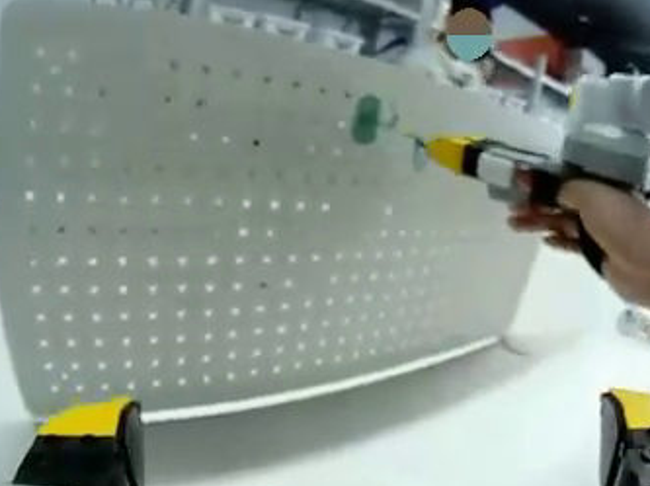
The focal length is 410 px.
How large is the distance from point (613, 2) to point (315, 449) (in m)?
4.151

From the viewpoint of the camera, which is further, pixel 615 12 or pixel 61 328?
pixel 615 12

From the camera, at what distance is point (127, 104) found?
0.872ft

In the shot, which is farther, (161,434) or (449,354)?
(449,354)

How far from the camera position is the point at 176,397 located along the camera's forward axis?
38.0 cm

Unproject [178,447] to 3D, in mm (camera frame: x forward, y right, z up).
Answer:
(351, -145, -199)

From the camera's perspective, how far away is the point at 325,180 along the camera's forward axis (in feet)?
1.227

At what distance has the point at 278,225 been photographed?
367 mm

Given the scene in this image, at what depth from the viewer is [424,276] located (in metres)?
0.494

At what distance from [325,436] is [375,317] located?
150 millimetres

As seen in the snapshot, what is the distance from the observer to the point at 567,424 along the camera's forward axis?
1.467 ft

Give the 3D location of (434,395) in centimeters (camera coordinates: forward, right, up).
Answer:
(50.0, 13.7, -20.0)

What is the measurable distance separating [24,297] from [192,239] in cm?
15.8

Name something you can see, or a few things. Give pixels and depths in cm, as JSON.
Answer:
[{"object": "white counter", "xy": [498, 416], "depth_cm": 46.6}]

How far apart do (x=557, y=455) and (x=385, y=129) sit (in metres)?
0.426

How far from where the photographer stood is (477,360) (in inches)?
23.44

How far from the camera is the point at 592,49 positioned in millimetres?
3780

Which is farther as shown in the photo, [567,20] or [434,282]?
[567,20]
